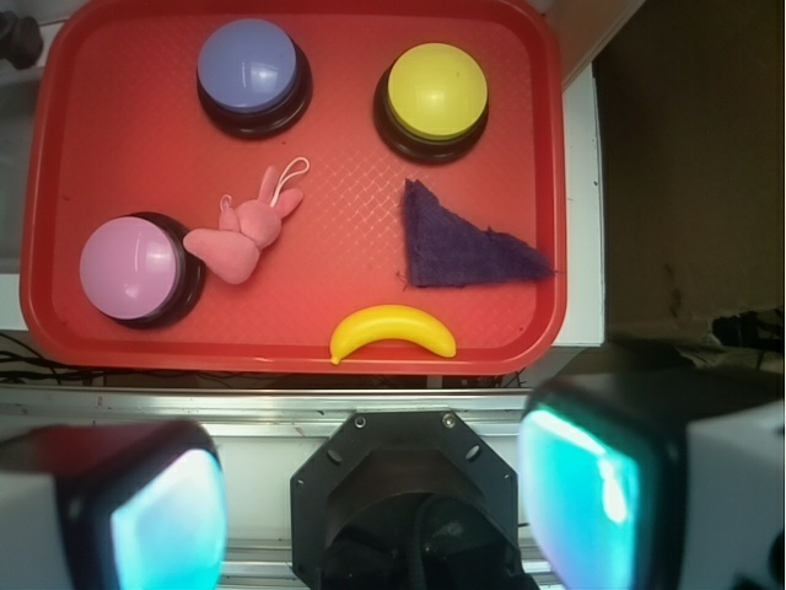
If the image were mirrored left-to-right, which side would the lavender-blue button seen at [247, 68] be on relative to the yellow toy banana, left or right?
right
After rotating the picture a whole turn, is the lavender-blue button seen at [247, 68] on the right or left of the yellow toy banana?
left
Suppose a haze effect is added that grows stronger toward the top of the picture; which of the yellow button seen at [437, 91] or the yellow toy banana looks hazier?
the yellow button
